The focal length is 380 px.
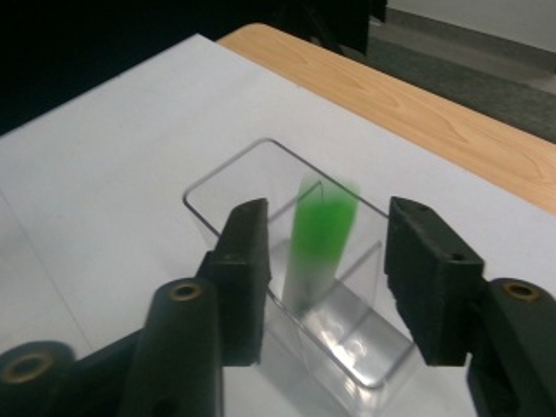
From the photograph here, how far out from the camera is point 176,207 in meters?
0.332

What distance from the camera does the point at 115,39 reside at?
0.863 m

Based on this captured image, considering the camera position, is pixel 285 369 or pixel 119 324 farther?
pixel 119 324

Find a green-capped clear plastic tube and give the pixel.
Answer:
[318, 238]

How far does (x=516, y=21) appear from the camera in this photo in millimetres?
1522

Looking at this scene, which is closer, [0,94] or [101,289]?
[101,289]

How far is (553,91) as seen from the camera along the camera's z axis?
4.735 feet

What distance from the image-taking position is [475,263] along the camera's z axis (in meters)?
0.071

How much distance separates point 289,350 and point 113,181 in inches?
9.19

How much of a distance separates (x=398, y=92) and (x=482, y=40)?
5.218 feet

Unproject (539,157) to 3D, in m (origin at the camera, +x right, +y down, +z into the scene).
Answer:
(0.245, -0.048, 0.341)

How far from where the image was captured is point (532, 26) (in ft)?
4.894

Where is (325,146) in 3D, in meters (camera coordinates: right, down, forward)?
(0.046, -0.059, 0.357)

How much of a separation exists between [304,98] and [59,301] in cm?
29.6

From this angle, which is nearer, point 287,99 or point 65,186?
point 65,186

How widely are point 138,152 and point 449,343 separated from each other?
365 mm

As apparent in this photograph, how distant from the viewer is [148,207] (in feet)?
1.104

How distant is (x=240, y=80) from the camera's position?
0.443 meters
